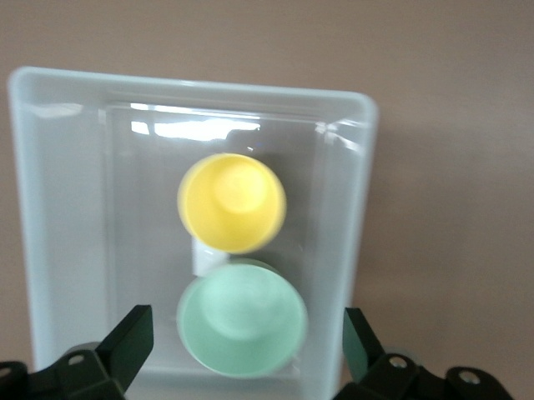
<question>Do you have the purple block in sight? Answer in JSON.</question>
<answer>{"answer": false}</answer>
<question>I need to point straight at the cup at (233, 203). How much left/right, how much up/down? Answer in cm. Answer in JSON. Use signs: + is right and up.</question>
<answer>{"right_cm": -2.6, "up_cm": 4.8}</answer>
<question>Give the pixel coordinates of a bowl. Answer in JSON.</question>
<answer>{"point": [242, 318]}</answer>
